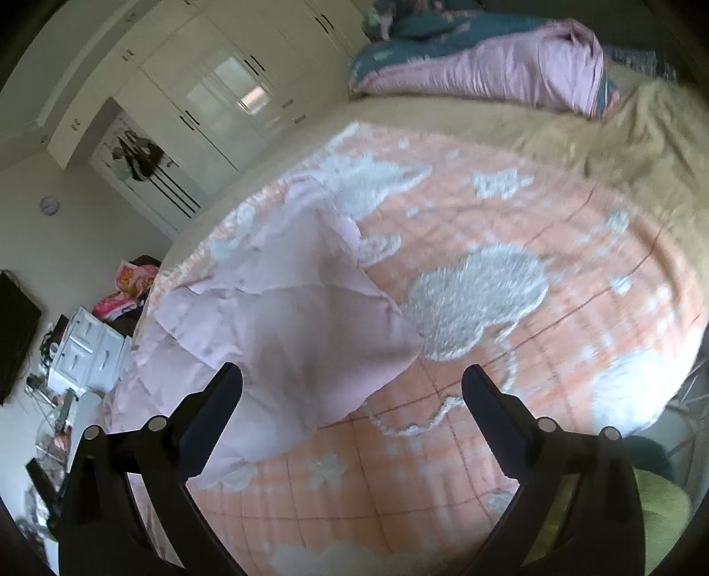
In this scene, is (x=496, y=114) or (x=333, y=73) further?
(x=333, y=73)

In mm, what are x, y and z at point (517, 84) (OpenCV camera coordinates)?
(297, -372, 313)

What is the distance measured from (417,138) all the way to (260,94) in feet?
7.928

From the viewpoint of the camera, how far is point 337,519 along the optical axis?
0.157 metres

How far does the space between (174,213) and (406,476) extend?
3.746 m

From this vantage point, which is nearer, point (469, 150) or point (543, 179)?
point (543, 179)

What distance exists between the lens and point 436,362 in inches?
7.65

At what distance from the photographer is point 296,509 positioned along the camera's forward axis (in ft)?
0.588

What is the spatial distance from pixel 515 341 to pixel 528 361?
0.018 metres

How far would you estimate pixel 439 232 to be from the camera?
0.268 meters

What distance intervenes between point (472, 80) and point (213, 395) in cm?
66.3

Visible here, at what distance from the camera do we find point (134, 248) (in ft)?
7.542

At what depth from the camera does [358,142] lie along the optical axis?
0.598m

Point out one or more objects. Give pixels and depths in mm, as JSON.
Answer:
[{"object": "peach blanket", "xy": [532, 310], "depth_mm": 164}]

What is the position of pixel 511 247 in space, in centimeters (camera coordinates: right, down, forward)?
(13.6, -3.7, 20.4)

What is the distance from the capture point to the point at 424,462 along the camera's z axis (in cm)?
15.6

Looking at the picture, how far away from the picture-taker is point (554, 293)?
0.530 feet

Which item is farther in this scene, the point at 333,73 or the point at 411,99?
the point at 333,73
